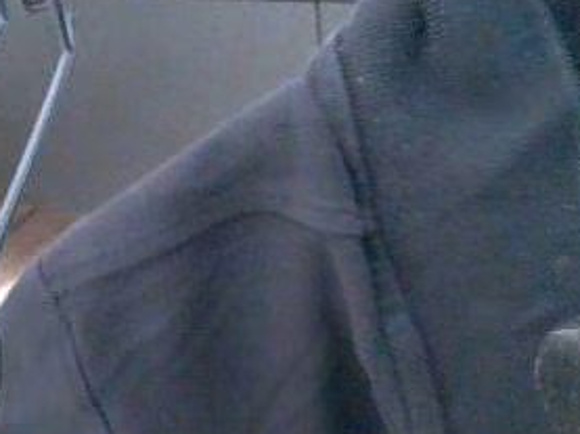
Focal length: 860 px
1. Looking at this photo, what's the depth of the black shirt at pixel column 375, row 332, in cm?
roughly 17.5 cm
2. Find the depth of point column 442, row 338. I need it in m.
roughly 0.175 m
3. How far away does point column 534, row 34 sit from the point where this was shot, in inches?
roughly 6.0 in
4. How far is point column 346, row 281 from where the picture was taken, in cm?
roughly 17.2 cm
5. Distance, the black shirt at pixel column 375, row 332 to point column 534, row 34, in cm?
roughly 6.5 cm
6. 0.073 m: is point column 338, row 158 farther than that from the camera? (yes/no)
yes
